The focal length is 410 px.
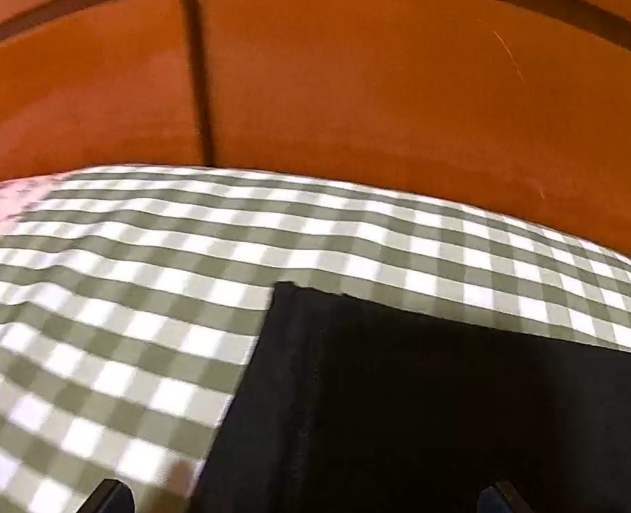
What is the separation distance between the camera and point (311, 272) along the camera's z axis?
0.648 ft

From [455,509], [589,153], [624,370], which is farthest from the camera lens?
[589,153]

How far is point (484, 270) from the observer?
7.99 inches

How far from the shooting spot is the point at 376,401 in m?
0.140

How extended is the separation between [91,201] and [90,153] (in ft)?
0.275

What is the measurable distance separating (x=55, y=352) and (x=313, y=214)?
0.157 m

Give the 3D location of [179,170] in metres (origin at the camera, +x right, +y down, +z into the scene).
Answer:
(-0.100, -0.068, 0.293)

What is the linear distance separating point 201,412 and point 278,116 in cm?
20.6

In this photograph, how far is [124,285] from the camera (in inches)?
7.51

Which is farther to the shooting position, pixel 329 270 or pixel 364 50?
pixel 364 50

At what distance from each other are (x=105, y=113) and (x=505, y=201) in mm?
309

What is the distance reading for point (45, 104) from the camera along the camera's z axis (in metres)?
0.290

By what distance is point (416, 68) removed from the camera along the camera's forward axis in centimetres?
23.0

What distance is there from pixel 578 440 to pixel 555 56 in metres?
0.211

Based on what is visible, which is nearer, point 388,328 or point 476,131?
point 388,328

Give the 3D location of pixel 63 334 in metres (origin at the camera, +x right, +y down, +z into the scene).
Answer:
(-0.118, 0.031, 0.165)

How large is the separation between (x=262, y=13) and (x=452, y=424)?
0.251 m

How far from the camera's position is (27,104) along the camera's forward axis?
29.1 centimetres

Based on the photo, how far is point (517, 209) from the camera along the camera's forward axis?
0.265 meters

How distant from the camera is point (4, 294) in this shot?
189 mm

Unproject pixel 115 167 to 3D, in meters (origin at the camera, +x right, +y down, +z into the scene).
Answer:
(-0.163, -0.082, 0.310)

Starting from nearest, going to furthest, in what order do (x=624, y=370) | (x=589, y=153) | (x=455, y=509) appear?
(x=455, y=509), (x=624, y=370), (x=589, y=153)

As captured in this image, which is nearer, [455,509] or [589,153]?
[455,509]
